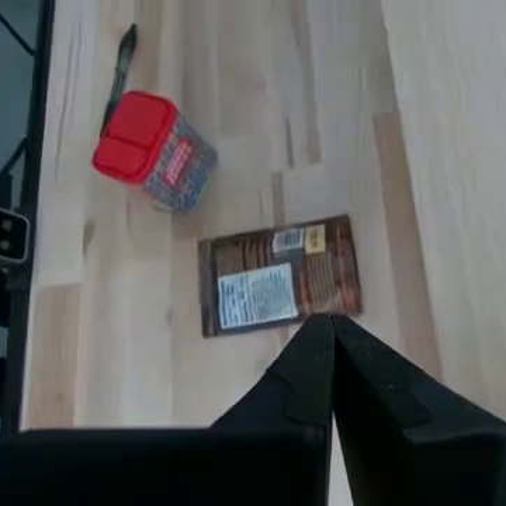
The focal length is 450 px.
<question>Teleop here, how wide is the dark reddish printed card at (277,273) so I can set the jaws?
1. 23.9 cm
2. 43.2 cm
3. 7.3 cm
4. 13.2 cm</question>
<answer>3. 7.3 cm</answer>
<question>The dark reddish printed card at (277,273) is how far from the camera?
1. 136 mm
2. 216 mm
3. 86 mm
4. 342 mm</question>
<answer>4. 342 mm</answer>
